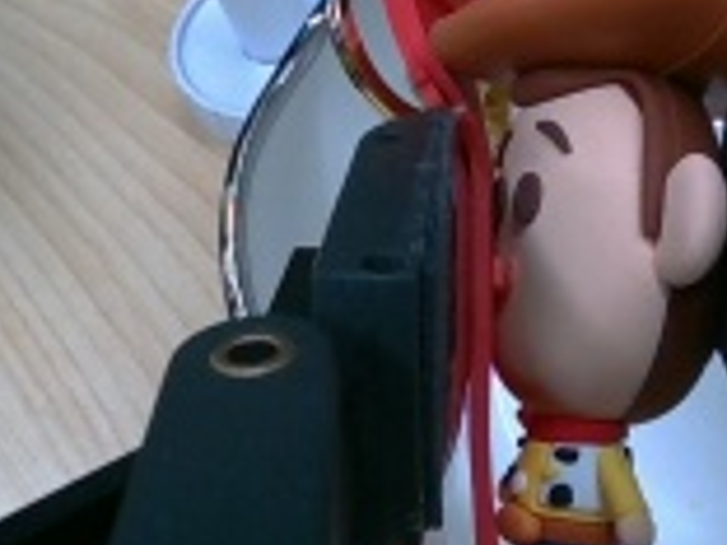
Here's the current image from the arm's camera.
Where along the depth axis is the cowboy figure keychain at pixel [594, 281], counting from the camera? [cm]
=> 9.1 centimeters
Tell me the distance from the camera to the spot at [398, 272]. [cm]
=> 7.5 centimeters
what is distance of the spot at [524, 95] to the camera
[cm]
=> 10.4 centimeters
